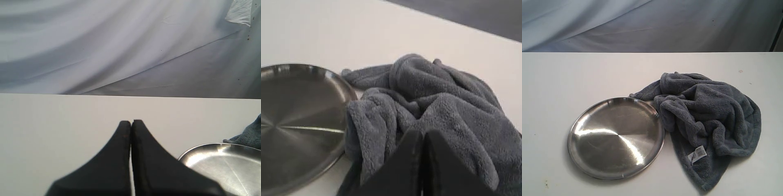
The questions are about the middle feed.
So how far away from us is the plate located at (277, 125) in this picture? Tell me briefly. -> I'd estimate 49.2 cm.
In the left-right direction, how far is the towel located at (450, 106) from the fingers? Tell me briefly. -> 4.4 cm right, roughly.
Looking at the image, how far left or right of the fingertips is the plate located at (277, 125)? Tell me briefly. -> 22.4 cm left, approximately.
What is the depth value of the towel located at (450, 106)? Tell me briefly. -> Roughly 41.0 cm from the viewpoint.
